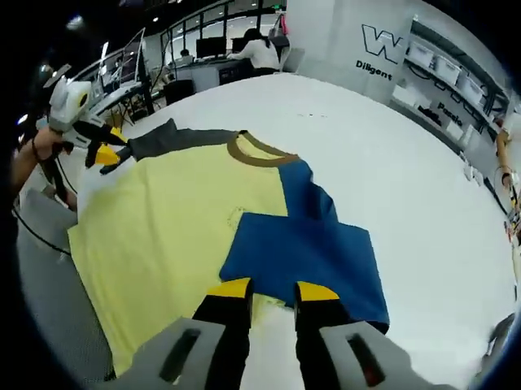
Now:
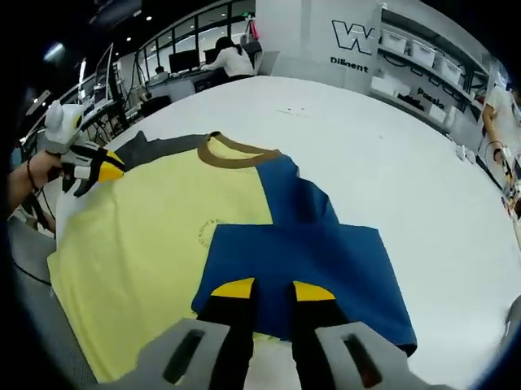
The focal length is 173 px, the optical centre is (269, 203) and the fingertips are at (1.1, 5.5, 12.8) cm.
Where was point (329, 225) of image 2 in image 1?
[330, 222]
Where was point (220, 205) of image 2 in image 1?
[244, 196]
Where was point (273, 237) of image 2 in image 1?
[287, 226]
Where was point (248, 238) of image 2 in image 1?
[268, 226]
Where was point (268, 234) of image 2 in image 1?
[282, 223]
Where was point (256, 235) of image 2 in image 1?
[273, 223]
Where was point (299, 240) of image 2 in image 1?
[306, 230]
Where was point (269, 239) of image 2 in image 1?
[284, 229]
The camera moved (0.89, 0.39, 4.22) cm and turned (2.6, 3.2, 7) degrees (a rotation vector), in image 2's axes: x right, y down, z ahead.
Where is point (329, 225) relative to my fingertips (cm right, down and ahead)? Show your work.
Match in image 1: (330, 222)
Lens distortion: small
With the camera's turn undone = (330, 222) rotated by (-2.6, -3.2, -7) degrees = (322, 223)
Shift in x = 322 - 329 = -7 px, too small to triangulate
Depth: about 13.4 cm
Right of the camera: about 4.9 cm
Down from the camera: about 1.8 cm
Offset = (right, down, depth) - fingertips = (4.9, 1.8, 13.4) - (1.1, 5.5, 12.8) = (3.8, -3.7, 0.6) cm
Between the fingers? no
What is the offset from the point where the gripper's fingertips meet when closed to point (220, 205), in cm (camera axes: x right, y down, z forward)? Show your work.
Match in image 1: (244, 196)
Lens distortion: too large to triangulate
Depth: about 17.9 cm
Right of the camera: about -5.3 cm
Down from the camera: about 0.2 cm
Offset = (right, down, depth) - fingertips = (-5.3, 0.2, 17.9) - (1.1, 5.5, 12.8) = (-6.4, -5.3, 5.1) cm
Between the fingers? no
